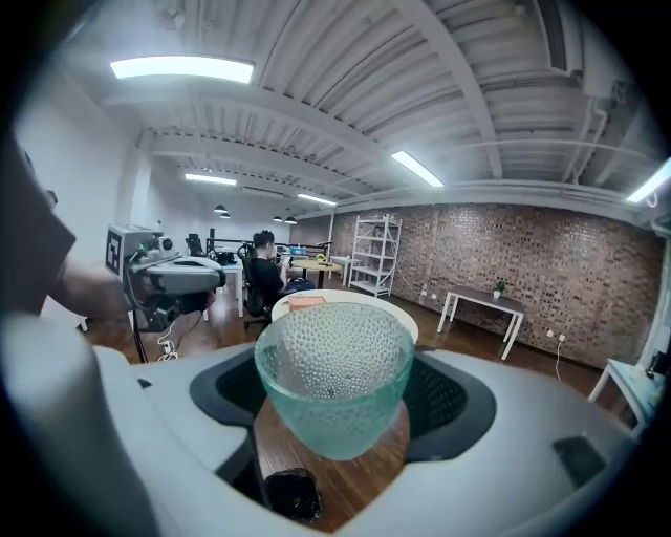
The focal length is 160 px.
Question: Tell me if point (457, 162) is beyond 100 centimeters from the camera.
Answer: Yes

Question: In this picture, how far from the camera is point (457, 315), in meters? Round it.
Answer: About 2.65 meters

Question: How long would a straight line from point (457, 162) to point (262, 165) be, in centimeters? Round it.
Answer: About 360 centimeters

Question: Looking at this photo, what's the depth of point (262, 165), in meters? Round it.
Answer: About 2.65 meters

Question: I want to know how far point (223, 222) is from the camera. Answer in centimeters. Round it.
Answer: About 472 centimeters

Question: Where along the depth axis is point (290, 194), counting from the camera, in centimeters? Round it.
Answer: About 465 centimeters

